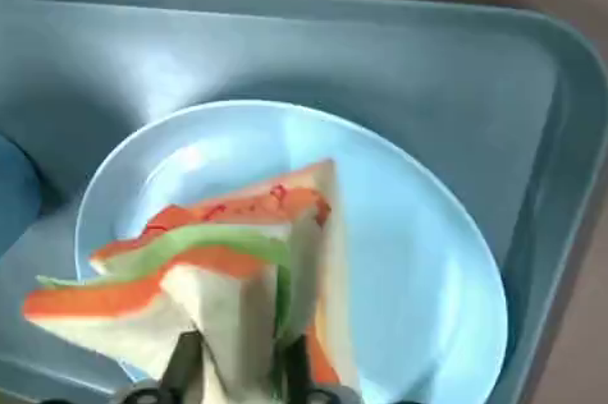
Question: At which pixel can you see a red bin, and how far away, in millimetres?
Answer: The camera can't see the red bin from here.

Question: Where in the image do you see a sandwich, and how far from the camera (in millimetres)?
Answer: <224, 287>, 132 mm

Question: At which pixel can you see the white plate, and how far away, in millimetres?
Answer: <410, 297>, 197 mm

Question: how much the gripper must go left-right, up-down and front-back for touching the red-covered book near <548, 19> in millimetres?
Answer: I can't answer that: there isn't a red-covered book in the photo.

